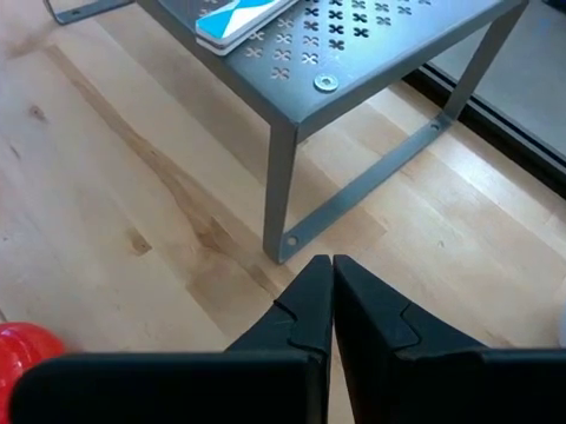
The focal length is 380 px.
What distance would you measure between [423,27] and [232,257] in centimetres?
17.3

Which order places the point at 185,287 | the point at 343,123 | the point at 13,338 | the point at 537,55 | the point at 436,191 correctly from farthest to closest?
the point at 537,55 > the point at 343,123 > the point at 436,191 > the point at 185,287 > the point at 13,338

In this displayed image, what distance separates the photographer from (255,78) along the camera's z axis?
5.84 inches

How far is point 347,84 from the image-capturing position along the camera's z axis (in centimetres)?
15.1

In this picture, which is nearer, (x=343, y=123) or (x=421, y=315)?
(x=421, y=315)

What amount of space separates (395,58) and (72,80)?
28.0cm

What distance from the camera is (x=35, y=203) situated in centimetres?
26.5

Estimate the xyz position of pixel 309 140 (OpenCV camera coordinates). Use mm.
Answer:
(22, -58, 315)

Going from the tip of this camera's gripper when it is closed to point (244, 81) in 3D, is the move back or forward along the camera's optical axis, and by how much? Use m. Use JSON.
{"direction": "forward", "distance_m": 0.040}

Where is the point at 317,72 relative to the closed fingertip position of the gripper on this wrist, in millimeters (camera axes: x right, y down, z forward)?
(-2, -74, 44)

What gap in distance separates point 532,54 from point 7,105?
2.24 metres

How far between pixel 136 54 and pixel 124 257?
0.20 metres

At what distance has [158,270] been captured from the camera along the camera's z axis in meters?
0.25

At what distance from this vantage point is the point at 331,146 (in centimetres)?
31.3

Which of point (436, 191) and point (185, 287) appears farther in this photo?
point (436, 191)

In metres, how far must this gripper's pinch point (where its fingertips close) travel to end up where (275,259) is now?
0.15

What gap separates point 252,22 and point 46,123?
0.22 meters

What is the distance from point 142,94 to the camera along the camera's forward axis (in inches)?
12.77

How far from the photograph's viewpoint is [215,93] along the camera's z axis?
332 millimetres

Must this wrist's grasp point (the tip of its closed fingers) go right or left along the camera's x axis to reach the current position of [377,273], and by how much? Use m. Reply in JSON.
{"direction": "right", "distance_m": 0.048}

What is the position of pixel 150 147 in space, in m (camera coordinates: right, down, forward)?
(-0.101, -0.049, 0.297)

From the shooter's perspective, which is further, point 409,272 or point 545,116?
point 545,116

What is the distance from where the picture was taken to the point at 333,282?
0.286 feet

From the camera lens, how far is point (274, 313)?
7.1 cm

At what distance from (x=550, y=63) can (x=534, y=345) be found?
2.13 meters

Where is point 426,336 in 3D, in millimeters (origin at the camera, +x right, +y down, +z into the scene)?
(23, 20, 61)

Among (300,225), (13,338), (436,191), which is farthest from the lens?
(436,191)
